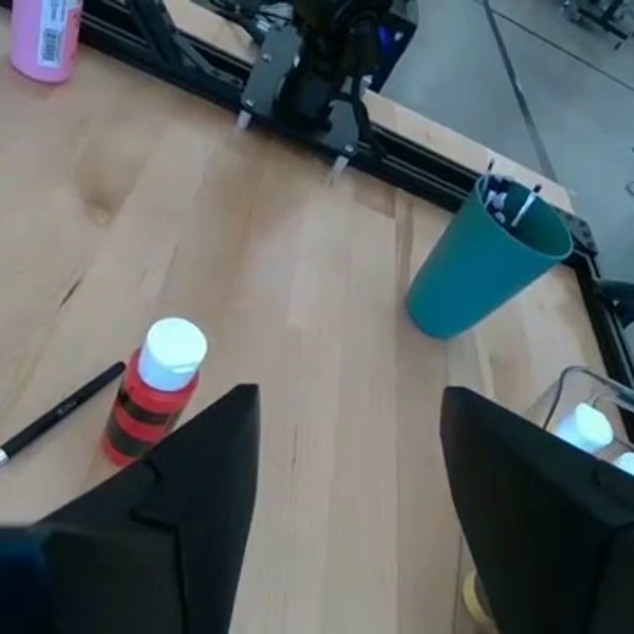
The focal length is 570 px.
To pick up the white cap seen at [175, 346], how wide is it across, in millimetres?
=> The white cap seen at [175, 346]: about 25mm.
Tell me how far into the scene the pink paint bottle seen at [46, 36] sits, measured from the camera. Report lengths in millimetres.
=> Around 448mm.
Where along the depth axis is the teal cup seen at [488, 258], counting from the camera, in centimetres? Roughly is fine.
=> Somewhere near 41cm.
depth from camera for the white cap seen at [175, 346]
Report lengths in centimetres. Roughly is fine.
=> Somewhere near 25cm.
